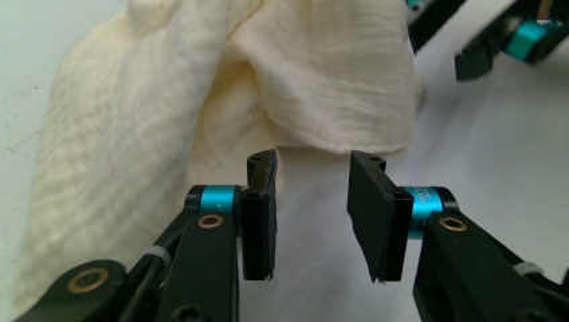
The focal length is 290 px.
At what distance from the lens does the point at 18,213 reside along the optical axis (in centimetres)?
12.3

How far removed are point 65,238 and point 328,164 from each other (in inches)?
4.37

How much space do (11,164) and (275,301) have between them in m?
0.138

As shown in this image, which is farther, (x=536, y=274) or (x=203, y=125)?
(x=203, y=125)

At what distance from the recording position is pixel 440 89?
0.622 feet

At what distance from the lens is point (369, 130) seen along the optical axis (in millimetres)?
136

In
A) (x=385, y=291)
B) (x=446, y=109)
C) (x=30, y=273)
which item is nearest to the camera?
(x=30, y=273)

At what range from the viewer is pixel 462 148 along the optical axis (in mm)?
163

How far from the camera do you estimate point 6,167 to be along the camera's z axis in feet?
0.444

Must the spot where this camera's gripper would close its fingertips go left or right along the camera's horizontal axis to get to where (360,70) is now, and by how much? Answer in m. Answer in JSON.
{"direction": "right", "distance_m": 0.025}

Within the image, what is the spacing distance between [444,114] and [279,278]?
0.138 metres

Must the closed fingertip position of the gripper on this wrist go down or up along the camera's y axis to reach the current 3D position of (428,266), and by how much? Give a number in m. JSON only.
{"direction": "down", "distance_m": 0.017}

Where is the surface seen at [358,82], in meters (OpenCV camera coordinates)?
(0.034, -0.036, 0.133)

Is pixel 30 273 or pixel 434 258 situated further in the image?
pixel 30 273

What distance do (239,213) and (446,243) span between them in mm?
49

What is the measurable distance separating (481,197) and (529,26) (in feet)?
0.263

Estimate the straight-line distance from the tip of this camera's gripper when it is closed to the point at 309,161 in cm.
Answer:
3.7

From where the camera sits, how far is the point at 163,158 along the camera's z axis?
0.090 metres

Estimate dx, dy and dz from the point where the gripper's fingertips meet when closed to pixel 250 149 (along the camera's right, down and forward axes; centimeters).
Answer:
(-2.4, -1.2, 1.0)

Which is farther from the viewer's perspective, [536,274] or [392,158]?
[392,158]

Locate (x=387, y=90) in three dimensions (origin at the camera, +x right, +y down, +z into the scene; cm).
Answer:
(4.7, -3.2, 13.3)

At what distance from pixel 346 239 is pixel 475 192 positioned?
7.5 centimetres

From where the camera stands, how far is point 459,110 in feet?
0.589

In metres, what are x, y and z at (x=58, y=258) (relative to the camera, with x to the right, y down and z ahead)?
(-0.073, 0.031, 0.093)

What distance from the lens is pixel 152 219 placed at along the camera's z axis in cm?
9.1

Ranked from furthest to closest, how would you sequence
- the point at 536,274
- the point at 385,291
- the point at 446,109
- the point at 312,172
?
the point at 446,109, the point at 312,172, the point at 385,291, the point at 536,274

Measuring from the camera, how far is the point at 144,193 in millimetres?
90
